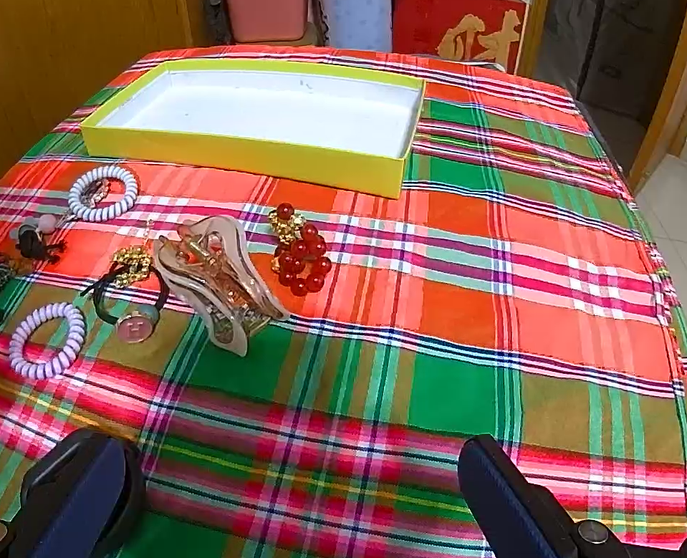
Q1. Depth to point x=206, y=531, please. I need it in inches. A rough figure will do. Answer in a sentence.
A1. The camera sees point x=206, y=531 at a depth of 6 inches.

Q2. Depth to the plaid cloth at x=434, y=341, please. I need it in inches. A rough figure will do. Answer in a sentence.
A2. The camera sees the plaid cloth at x=434, y=341 at a depth of 9 inches.

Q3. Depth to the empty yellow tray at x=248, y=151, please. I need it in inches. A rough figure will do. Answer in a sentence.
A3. The camera sees the empty yellow tray at x=248, y=151 at a depth of 12 inches.

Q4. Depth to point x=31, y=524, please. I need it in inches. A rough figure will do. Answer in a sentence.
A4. The camera sees point x=31, y=524 at a depth of 2 inches.

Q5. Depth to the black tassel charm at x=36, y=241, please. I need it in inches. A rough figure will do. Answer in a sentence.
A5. The camera sees the black tassel charm at x=36, y=241 at a depth of 10 inches.

